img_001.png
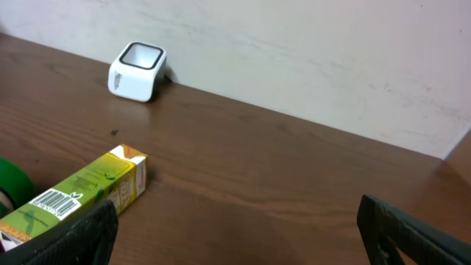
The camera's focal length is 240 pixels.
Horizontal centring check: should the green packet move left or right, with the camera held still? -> right
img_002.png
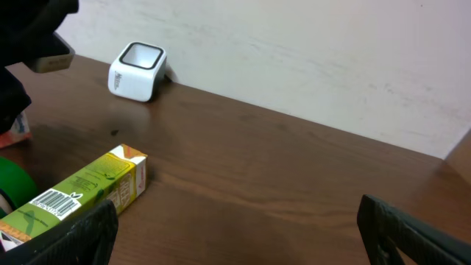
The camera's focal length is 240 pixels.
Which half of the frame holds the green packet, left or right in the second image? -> left
